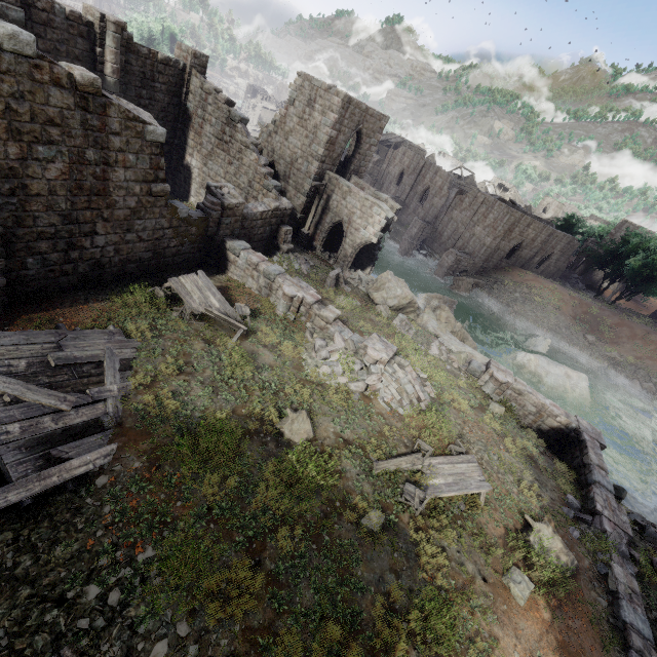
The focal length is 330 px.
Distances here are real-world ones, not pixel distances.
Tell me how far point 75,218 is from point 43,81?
3.68 meters

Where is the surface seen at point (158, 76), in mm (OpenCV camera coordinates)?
(-9633, -14289, 18625)

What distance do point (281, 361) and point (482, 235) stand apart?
39.0 meters

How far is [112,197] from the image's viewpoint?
36.2 ft

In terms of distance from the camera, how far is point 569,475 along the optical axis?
13.3 metres

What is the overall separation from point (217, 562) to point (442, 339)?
56.3 feet

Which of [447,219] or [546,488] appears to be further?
[447,219]

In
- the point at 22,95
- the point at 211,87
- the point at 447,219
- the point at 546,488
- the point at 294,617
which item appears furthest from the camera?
the point at 447,219

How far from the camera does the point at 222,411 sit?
975cm

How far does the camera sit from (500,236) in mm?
40750

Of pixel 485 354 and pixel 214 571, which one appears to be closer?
pixel 214 571

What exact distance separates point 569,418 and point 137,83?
28.5 m

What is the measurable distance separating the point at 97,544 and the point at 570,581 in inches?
461

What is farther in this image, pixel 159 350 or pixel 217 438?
pixel 159 350

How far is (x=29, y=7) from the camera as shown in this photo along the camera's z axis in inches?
527

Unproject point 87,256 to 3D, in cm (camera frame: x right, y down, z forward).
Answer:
(-846, -254, 1154)

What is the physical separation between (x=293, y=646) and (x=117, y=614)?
316 centimetres

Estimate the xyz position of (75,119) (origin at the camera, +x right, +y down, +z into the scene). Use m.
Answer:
(-6.91, -5.70, 8.97)

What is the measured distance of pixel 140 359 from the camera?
1034 cm

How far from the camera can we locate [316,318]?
49.0 feet

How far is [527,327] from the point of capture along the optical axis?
35.5m

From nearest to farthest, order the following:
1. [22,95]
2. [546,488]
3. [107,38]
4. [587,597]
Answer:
1. [22,95]
2. [587,597]
3. [546,488]
4. [107,38]

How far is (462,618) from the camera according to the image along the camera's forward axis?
24.5 feet
